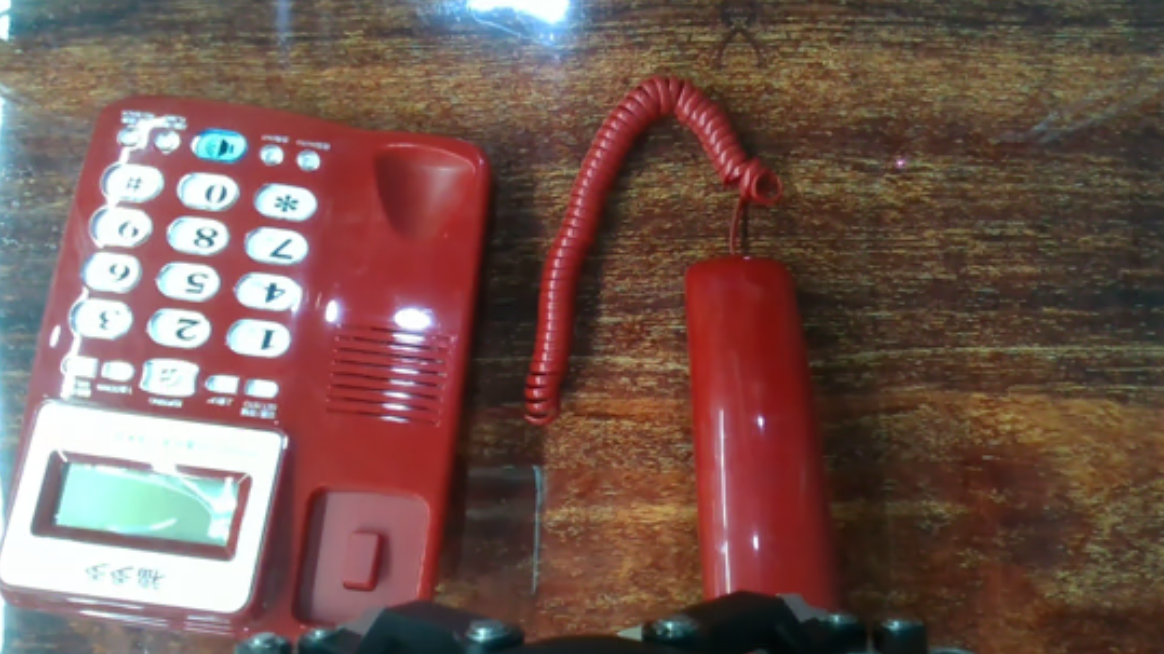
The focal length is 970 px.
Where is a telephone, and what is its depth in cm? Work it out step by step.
Position in the image: (240, 419)
Opposite edges: (206, 631), (288, 115)
Apparent size = sqrt((288 - 206)**2 + (631 - 115)**2) = 522 px
True size ~ 20.1 cm
Distance from the camera = focal length * true size / apparent size = 970 * 20.1 / 522 = 37.4 cm
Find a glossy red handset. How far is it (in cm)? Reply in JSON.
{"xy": [759, 467], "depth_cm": 35.9}
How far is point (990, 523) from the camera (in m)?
0.42
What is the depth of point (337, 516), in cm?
37.3
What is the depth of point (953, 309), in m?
0.42
